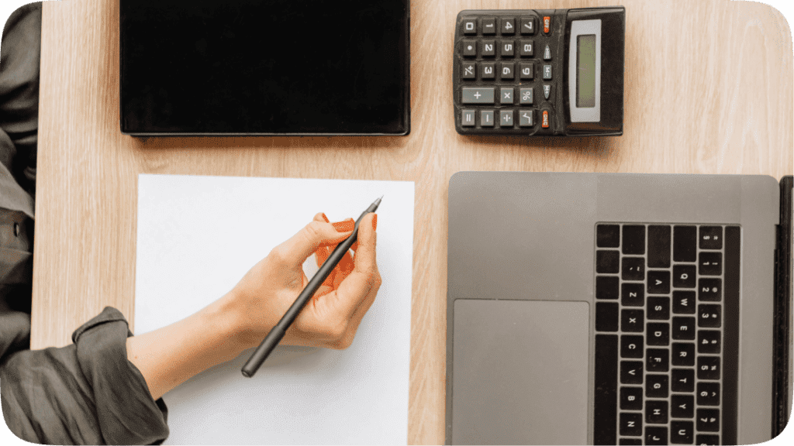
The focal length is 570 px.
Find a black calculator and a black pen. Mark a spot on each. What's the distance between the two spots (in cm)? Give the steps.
Black calculator: at (540, 71), depth ≈ 41.1 cm
Black pen: at (302, 298), depth ≈ 41.0 cm
Offset in the image plane ≈ 23.8 cm
Depth offset = 41.1 - 41.0 = 0.1 cm
Straight-line distance = √(offset in the image plane² + depth offset²) = √(23.8² + 0.1²) = 23.8 cm
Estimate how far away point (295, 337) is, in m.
0.420
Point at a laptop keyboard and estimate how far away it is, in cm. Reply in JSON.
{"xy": [666, 334], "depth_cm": 40.7}
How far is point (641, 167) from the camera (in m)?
0.426
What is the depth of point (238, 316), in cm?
42.0
